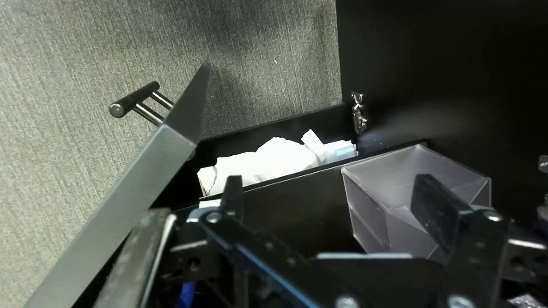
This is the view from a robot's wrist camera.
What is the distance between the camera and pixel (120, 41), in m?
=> about 0.882 m
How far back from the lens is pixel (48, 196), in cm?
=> about 100.0 cm
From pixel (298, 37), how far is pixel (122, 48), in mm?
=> about 501 mm
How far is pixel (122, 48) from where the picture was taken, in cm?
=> about 88.9 cm
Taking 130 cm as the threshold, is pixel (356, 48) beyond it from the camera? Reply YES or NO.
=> NO
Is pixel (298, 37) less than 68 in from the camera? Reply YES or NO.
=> YES
